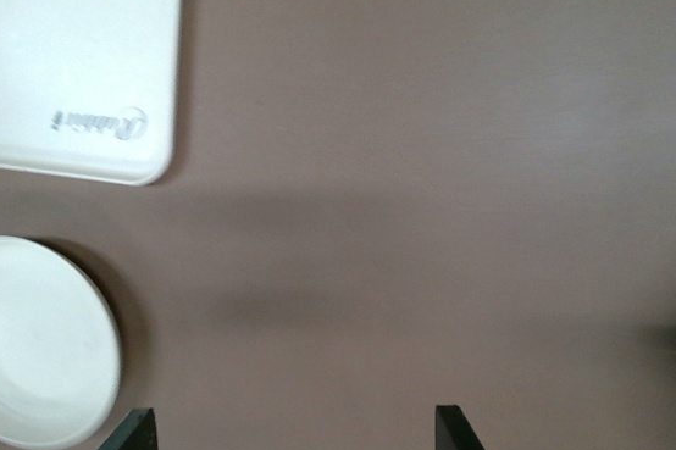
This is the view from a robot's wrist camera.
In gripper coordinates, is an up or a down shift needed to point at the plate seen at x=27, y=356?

Down

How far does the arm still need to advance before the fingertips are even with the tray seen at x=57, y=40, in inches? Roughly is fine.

9 inches

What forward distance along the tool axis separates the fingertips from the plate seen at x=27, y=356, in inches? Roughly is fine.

11 inches

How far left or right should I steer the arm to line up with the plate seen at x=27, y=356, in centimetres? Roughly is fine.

Left: 27 centimetres

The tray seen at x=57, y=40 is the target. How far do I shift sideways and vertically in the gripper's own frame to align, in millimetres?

Left: 203 millimetres, up: 196 millimetres

